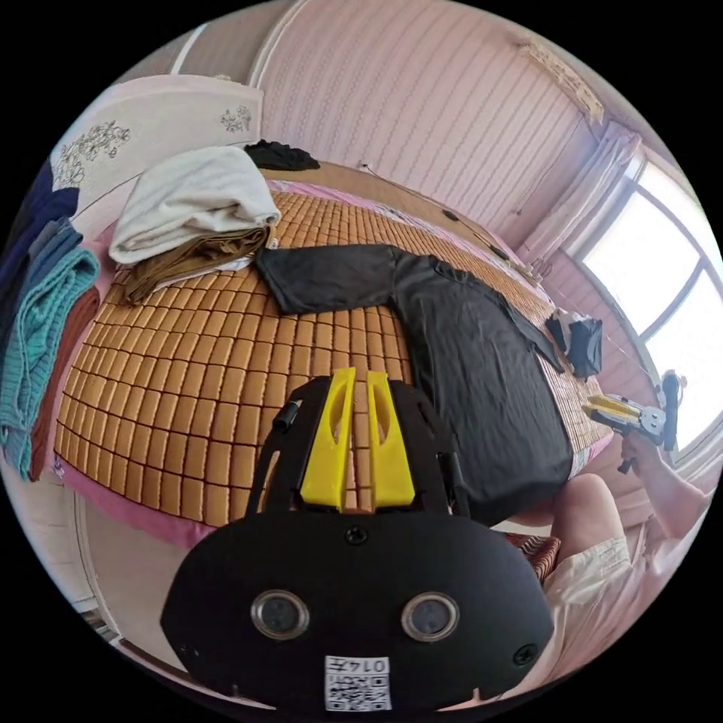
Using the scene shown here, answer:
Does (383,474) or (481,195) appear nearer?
(383,474)

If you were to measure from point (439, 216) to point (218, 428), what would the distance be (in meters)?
1.460

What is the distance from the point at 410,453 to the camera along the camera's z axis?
7.5cm

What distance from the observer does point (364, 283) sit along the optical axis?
0.387 metres

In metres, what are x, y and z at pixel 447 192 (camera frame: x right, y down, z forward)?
(0.685, -1.442, 1.290)

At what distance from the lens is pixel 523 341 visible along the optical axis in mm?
539

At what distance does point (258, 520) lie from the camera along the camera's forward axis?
0.046 metres

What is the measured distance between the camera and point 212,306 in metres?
0.255

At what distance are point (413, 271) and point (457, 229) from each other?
0.952 metres

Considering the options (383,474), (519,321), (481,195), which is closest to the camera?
(383,474)

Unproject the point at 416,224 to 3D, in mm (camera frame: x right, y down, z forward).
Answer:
(228, -625, 772)

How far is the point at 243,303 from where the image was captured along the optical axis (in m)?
0.274

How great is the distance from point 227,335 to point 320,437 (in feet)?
0.793

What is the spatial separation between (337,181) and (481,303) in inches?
36.34

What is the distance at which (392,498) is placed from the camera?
0.198 feet

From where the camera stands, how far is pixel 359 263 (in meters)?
0.422

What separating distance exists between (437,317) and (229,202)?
0.432m

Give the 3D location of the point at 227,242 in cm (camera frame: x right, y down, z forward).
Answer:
(-21.7, -20.0, 26.0)

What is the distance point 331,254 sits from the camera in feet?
1.340

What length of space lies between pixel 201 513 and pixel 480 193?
229.3 centimetres

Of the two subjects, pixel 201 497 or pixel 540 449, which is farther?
pixel 540 449

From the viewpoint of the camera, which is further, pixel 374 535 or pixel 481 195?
pixel 481 195

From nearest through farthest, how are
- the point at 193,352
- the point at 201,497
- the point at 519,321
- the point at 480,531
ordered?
the point at 480,531, the point at 201,497, the point at 193,352, the point at 519,321
